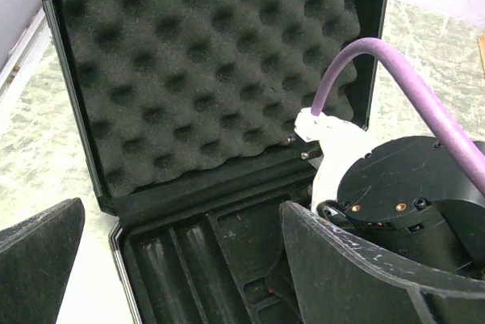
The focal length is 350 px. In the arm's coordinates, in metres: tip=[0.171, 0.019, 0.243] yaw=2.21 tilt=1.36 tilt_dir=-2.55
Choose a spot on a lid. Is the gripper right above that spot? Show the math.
Lid: at (198, 51)
Where the gripper would land: (147, 282)
Gap right in the picture ≈ 0.025 m
Gap up in the picture ≈ 0.182 m
Picture right, in the arm's axes = (cos(yaw), sin(yaw)) = (cos(2.21), sin(2.21)) = (-0.597, 0.803)
Picture up, in the arm's axes = (-sin(yaw), cos(yaw)) = (-0.803, -0.597)
Move = gap right × picture right + gap up × picture up = 0.025 × (-0.597, 0.803) + 0.182 × (-0.803, -0.597) = (-0.161, -0.089) m
Goal = tip + move = (0.171, 0.019) + (-0.161, -0.089) = (0.010, -0.070) m
Distance to move = √((-0.161)² + (-0.089)²) = 0.184 m
Lined up (within 0.02 m)? 0.184 ≥ 0.02, so no
